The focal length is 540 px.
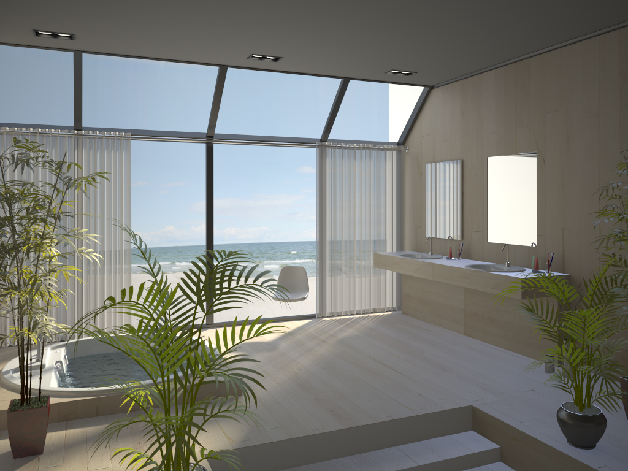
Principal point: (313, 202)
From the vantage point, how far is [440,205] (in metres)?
6.22

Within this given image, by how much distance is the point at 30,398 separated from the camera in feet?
9.89

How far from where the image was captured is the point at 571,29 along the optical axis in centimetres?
429

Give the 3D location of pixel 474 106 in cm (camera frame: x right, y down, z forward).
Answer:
(169, -101, 570)

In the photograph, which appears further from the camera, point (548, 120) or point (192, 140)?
point (192, 140)

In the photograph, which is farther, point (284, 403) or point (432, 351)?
point (432, 351)

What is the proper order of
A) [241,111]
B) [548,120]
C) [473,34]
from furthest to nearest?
[241,111], [548,120], [473,34]

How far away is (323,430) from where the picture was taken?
3306 mm

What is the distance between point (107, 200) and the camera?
5.51 meters

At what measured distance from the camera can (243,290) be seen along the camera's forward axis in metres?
2.32

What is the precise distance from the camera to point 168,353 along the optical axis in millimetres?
2340

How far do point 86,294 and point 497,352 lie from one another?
402 cm

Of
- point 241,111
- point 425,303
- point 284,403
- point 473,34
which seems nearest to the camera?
point 284,403

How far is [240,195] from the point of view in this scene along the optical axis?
53.9 ft

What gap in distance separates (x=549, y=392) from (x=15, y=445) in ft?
11.4

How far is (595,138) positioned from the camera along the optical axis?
4.37m

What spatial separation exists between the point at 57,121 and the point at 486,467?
46.5 ft

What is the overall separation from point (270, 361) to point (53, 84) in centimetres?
1254

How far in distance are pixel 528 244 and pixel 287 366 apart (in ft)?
8.10

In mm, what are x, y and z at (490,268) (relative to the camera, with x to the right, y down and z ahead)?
(1688, 630, 5180)

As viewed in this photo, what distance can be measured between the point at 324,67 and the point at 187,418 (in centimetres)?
403

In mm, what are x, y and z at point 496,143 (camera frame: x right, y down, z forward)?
(1818, -595, 5410)

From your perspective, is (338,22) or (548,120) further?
(548,120)
